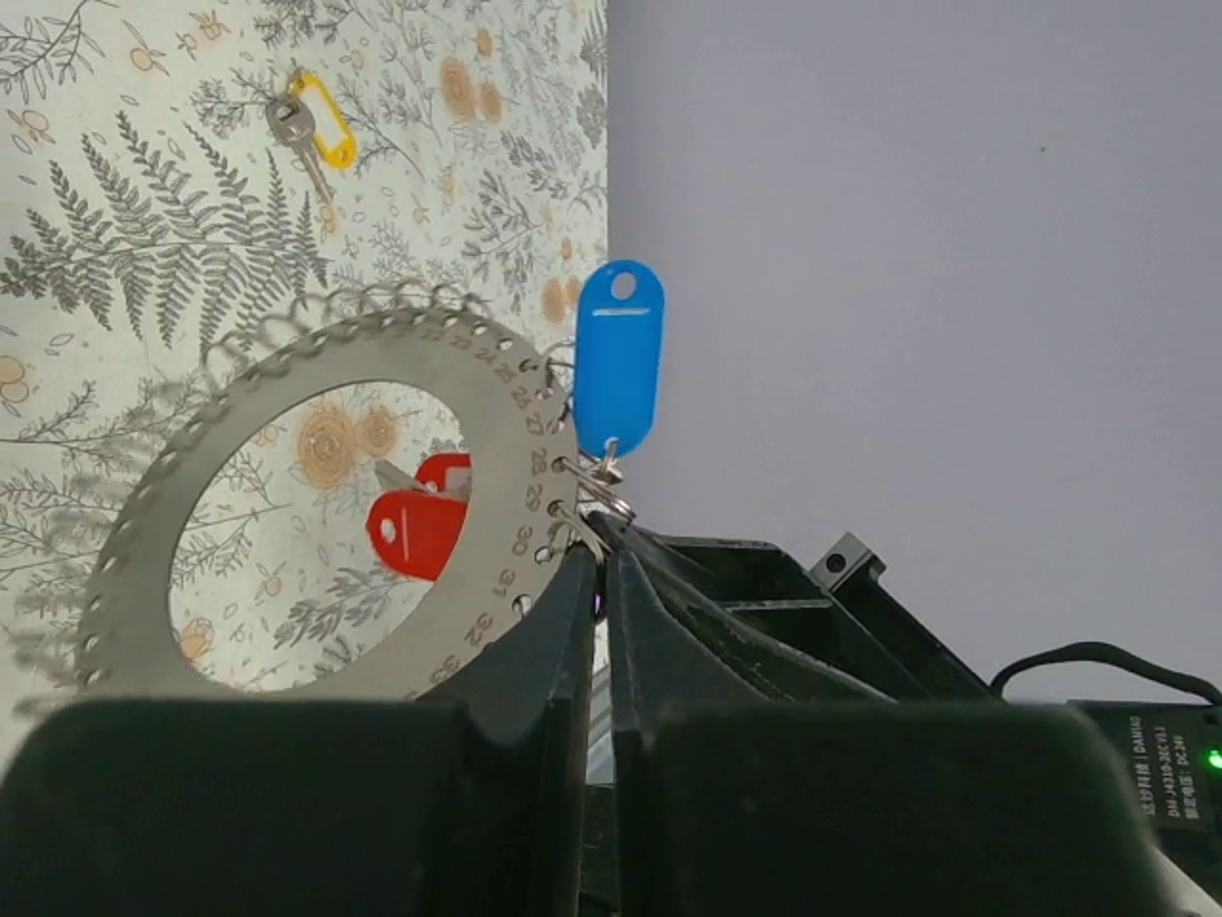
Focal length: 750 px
(1) Actual length of the blue-tagged key seen at (x=621, y=306), please.
A. 8.6 cm
B. 4.2 cm
Solution: B
(2) Teleop here, how wide is the blue-tagged key seen at (x=621, y=306) so I can set the jaws?
A. 2.0 cm
B. 0.9 cm
Solution: A
(3) Depth reading at the blue-tagged key seen at (x=621, y=306)?
A. 3.0 cm
B. 9.5 cm
C. 5.4 cm
D. 17.0 cm
Solution: D
